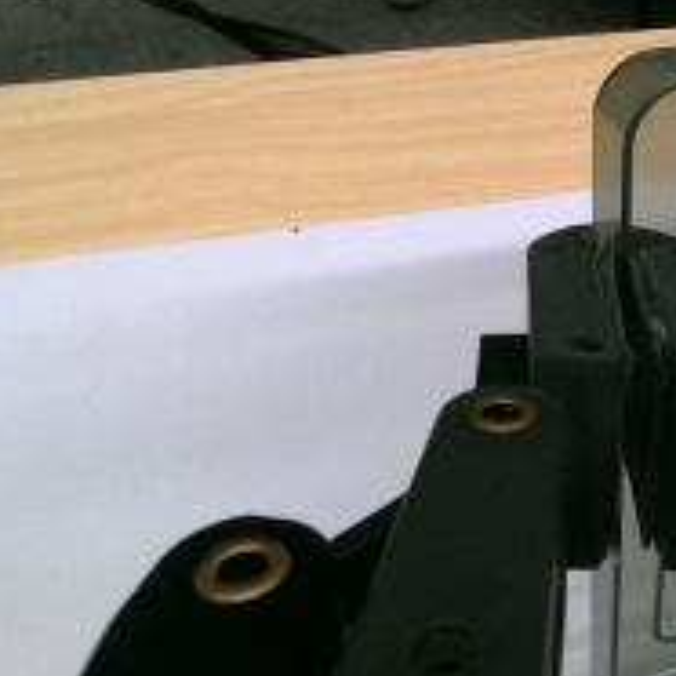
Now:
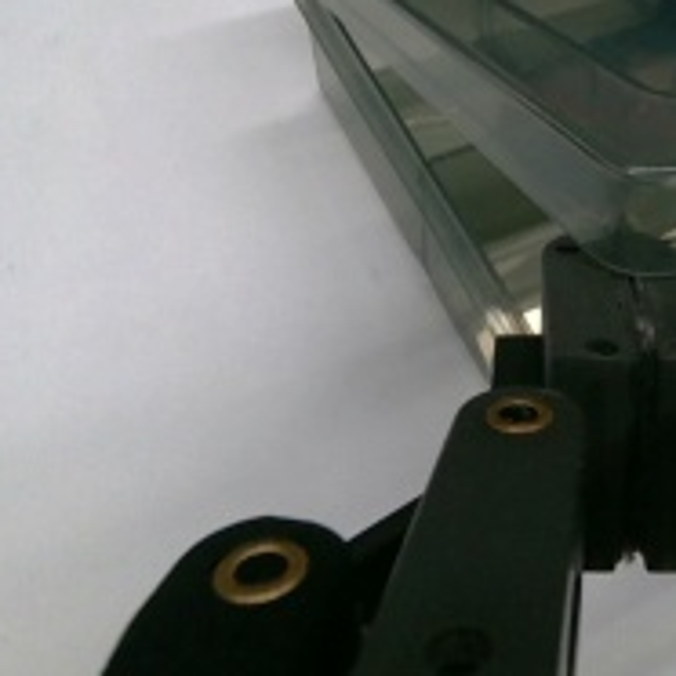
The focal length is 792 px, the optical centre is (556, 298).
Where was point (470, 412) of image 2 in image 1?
on the gripper
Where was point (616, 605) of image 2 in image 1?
out of view
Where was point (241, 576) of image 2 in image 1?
on the gripper
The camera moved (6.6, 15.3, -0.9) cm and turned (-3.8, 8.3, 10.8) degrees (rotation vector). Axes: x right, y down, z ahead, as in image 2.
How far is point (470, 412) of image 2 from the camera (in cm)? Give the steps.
In image 1: it moves with the camera, so can't triangulate
Depth by eye: about 7.6 cm
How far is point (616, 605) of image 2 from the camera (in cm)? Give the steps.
In image 1: out of view, so can't triangulate
Depth by eye: about 14.7 cm
